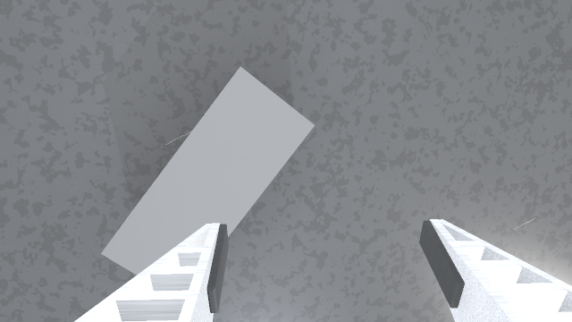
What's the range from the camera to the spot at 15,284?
About 17.6 centimetres
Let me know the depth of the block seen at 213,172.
About 13.2 centimetres
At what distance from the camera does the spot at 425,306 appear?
About 20.9 centimetres
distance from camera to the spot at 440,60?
About 18.3 centimetres
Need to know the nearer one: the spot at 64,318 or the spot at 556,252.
The spot at 64,318
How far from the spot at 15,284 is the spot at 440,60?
About 21.9 centimetres
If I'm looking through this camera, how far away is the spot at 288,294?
About 19.6 centimetres
